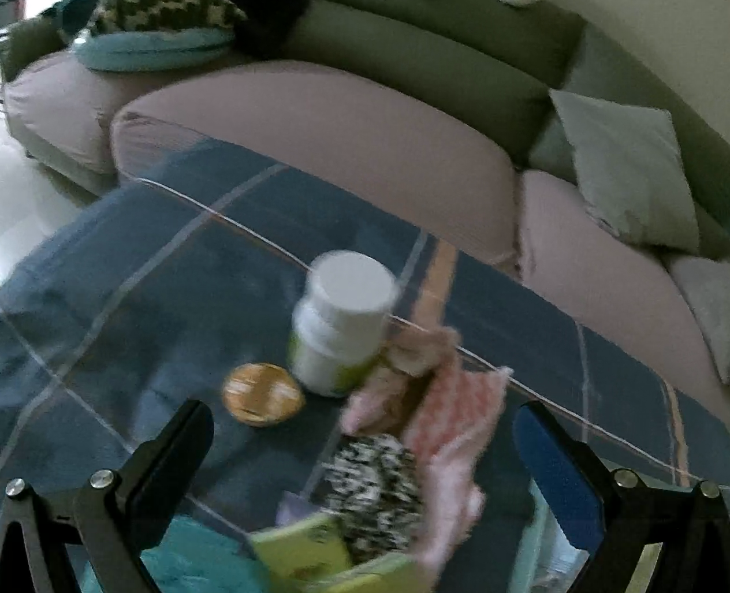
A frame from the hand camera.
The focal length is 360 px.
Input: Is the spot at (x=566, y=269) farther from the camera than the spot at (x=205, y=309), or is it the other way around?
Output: the spot at (x=566, y=269)
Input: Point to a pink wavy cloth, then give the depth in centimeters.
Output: (x=455, y=436), 23.6cm
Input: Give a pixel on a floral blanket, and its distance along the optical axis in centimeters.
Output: I can't spot any floral blanket.
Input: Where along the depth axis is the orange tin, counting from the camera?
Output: about 22.1cm
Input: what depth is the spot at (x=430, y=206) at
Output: about 47.4cm
